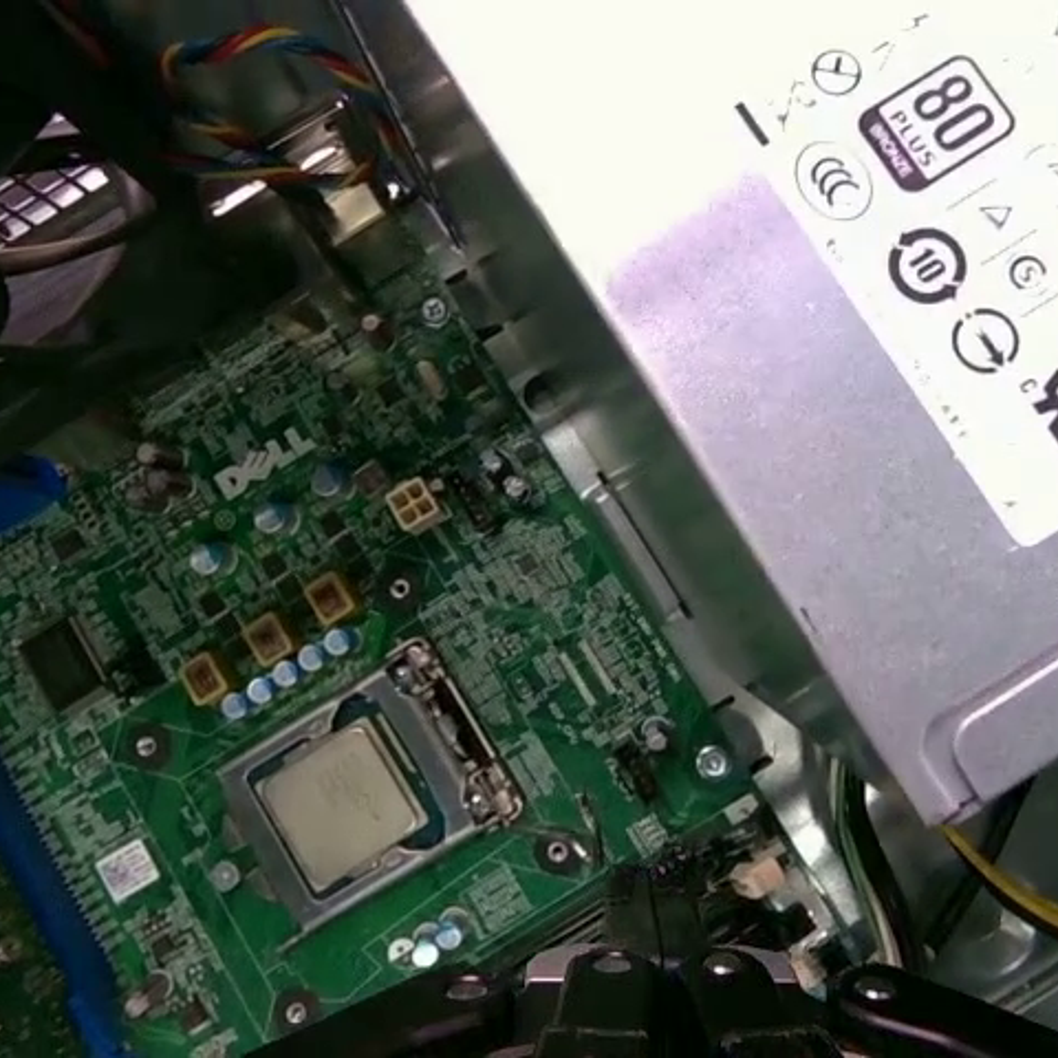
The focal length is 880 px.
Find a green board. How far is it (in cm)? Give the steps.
Position in the image: (521, 600)
Edges: (43, 826), (591, 527)
Apparent size = √((591 - 43)² + (826 - 527)²) = 624 px
Actual size ≈ 15.7 cm
Distance from the camera = focal length × actual size / apparent size = 880 × 15.7 / 624 = 22.1 cm
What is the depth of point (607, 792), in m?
0.214
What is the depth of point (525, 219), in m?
0.087
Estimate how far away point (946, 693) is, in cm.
7.3
